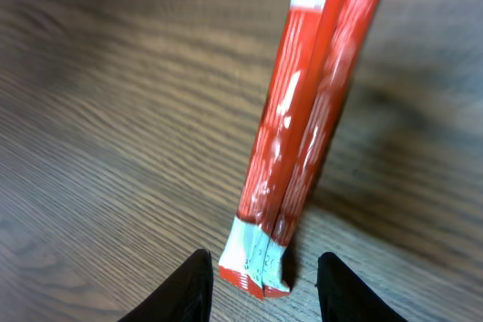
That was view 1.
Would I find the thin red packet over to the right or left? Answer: right
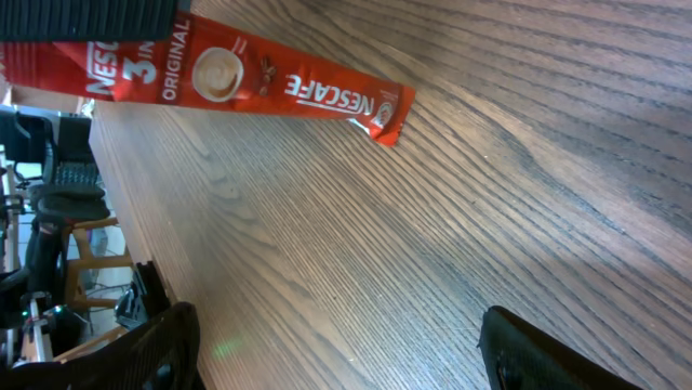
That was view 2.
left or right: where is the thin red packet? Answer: left
